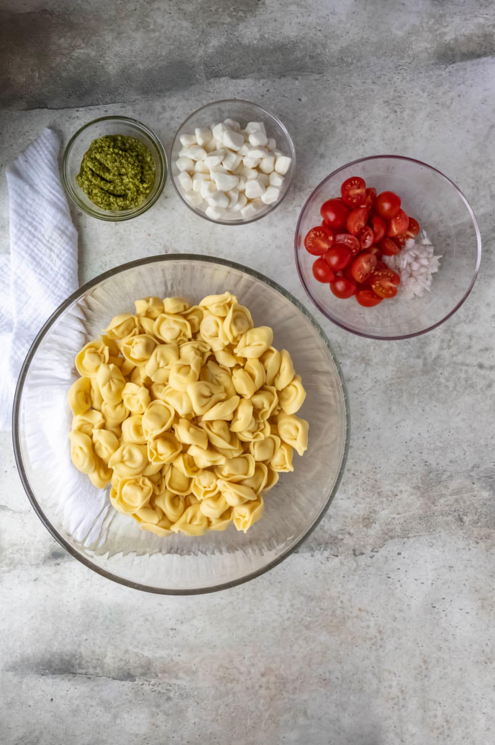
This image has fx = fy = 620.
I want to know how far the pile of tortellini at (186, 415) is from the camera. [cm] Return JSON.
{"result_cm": 46.0}
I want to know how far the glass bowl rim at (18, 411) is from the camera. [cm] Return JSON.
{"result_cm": 49.0}
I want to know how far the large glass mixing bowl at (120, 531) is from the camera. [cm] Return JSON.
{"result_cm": 50.4}
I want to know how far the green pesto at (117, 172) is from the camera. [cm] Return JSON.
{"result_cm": 52.1}
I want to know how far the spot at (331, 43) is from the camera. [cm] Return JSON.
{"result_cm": 56.0}
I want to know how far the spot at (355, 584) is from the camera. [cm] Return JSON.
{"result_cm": 56.6}
